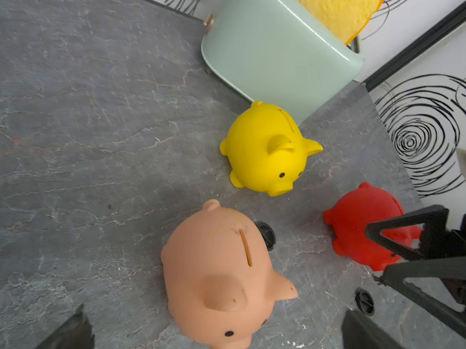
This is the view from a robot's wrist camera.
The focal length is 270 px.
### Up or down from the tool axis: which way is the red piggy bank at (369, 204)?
Down.

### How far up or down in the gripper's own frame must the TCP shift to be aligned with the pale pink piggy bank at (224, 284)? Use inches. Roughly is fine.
Down 3 inches.

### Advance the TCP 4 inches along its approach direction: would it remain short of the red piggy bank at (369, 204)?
Yes.

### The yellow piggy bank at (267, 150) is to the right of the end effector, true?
Yes.

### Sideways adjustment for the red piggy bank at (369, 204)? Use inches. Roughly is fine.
Right 9 inches.

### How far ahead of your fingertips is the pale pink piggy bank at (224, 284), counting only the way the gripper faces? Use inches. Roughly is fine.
Approximately 3 inches.

